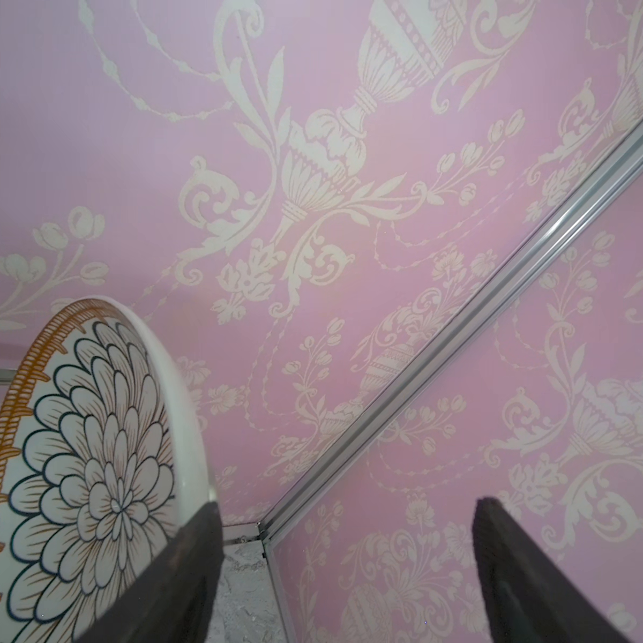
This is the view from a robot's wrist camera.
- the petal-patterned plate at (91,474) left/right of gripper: left
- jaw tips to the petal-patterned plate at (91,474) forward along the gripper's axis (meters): 0.09
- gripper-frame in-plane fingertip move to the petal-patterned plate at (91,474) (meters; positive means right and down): -0.15, 0.09
